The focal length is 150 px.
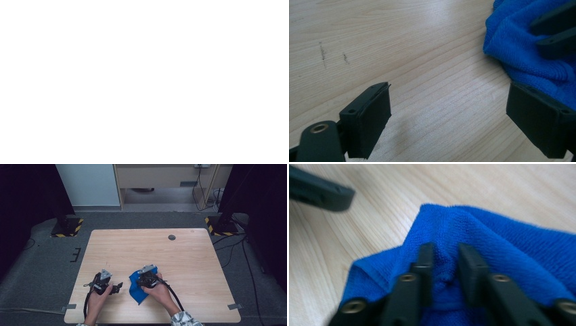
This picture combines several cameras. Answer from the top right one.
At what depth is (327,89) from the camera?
14.0 centimetres

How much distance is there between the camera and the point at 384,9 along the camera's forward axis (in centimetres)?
20.3

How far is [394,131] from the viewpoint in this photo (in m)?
0.122

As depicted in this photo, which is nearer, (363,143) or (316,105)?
(363,143)

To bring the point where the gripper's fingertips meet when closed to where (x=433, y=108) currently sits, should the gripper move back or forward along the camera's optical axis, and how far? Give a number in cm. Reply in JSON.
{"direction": "forward", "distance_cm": 2.0}

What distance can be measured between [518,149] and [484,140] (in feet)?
0.090

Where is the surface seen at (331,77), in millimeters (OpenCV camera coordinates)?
(-102, -3, 146)

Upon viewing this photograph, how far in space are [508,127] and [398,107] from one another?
98 millimetres

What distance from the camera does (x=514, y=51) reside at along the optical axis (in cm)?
13.9

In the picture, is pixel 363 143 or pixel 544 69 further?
pixel 544 69

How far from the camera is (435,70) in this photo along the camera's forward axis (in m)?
0.154

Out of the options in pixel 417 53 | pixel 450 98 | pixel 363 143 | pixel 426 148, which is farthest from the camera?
pixel 417 53

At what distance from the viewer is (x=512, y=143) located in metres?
0.120

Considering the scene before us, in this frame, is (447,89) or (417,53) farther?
(417,53)

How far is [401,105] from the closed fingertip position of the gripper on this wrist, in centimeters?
4.6

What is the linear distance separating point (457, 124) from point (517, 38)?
0.099 meters

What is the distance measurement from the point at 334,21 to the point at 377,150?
0.173 meters

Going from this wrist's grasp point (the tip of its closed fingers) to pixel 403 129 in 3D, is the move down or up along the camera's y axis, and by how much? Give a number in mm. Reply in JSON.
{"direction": "down", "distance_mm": 33}

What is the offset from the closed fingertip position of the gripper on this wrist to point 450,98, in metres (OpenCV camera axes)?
(0.007, 0.009, 0.025)

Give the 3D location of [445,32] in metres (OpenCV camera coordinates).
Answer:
(0.015, -0.061, 0.183)

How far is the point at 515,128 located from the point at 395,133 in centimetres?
10.2

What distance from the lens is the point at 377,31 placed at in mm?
181

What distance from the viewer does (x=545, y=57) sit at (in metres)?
0.135

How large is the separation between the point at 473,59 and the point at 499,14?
0.185 ft

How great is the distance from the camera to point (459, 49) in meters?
0.170

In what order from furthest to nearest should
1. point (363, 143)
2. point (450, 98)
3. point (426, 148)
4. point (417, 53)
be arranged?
point (417, 53) → point (450, 98) → point (426, 148) → point (363, 143)

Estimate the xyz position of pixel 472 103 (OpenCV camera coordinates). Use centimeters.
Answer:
(3.7, 2.1, 13.7)
